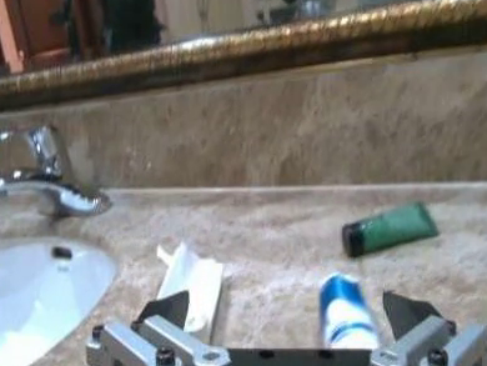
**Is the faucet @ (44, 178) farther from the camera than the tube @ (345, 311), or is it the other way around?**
The faucet

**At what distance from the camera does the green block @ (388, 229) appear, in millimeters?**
423 millimeters

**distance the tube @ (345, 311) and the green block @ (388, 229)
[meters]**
0.151 meters

